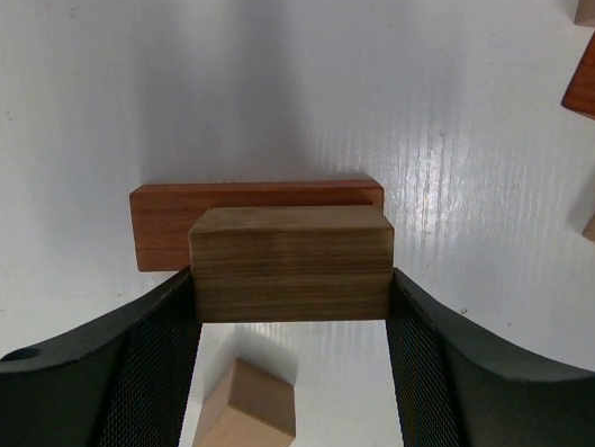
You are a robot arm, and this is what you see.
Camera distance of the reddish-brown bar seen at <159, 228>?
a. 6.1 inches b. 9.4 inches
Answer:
a.
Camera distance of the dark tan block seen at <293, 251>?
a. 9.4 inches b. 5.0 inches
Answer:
b.
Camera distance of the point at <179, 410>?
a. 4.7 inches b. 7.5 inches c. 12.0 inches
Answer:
a.
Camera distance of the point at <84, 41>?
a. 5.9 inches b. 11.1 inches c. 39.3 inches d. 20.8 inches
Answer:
a.
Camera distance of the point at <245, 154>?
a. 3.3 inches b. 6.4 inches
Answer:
b.
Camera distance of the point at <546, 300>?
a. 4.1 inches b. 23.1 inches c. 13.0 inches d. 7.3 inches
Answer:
d.
